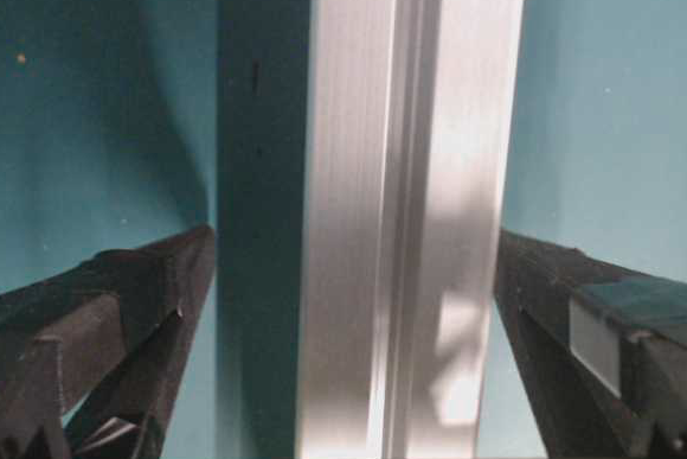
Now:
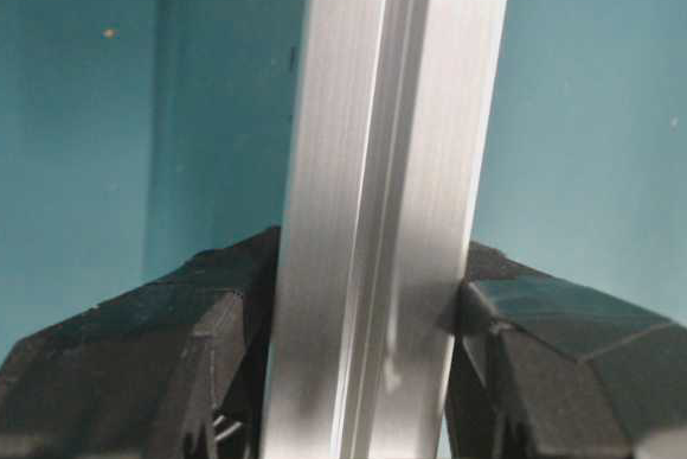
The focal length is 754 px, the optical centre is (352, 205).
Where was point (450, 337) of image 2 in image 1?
moved
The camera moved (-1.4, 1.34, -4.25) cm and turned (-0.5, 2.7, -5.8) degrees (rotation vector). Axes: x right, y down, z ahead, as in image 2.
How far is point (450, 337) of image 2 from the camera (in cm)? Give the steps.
In image 1: it moved, so can't triangulate
Estimated depth ~ 12.0 cm
